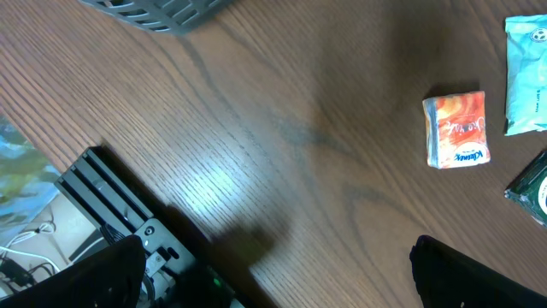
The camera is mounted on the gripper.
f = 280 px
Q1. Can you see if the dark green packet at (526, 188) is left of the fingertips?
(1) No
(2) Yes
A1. 1

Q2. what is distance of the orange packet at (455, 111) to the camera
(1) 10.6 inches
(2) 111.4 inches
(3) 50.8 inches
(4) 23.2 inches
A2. 1

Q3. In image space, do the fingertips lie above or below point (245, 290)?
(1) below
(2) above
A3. 2

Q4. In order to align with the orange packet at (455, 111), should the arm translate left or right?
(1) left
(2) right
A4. 2

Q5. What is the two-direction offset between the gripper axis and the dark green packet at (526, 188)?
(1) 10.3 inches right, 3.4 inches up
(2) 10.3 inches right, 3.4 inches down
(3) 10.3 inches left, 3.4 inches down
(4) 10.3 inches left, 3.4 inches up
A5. 2

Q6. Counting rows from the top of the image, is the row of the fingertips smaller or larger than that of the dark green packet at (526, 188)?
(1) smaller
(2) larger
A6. 2

